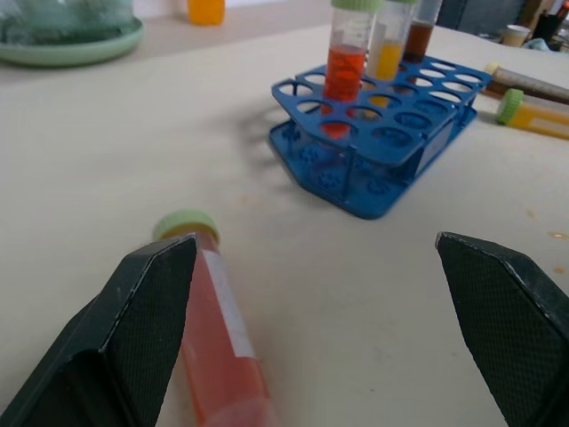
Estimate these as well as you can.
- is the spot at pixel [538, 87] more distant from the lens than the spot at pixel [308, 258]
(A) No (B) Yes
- (B)
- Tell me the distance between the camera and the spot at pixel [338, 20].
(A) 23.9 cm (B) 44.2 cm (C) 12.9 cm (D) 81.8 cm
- (A)
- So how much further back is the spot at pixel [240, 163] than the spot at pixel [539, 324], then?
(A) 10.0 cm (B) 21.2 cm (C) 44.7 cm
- (B)
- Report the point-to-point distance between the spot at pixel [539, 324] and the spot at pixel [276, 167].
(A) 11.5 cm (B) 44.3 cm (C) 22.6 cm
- (C)
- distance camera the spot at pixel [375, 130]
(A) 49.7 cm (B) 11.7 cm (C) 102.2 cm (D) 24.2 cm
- (D)
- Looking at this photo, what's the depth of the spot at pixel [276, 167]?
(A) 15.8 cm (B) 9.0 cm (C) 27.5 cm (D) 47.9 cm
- (C)
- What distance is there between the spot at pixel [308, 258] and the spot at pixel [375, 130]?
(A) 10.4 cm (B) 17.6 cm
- (A)
